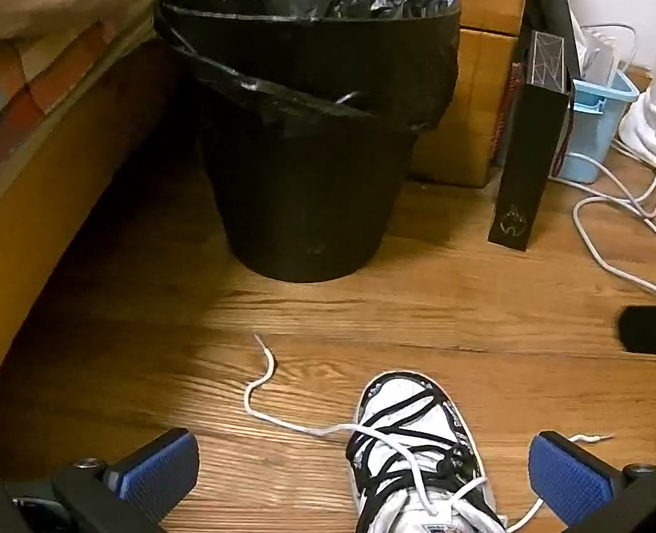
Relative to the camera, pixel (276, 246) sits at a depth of 22 inches.
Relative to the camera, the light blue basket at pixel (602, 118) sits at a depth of 28 inches.
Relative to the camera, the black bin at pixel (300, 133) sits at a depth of 16 inches.
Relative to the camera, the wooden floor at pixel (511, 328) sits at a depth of 22 inches.
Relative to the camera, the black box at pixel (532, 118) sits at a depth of 21 inches.
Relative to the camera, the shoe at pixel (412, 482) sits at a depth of 12 inches.
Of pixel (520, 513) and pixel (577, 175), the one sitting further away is pixel (577, 175).
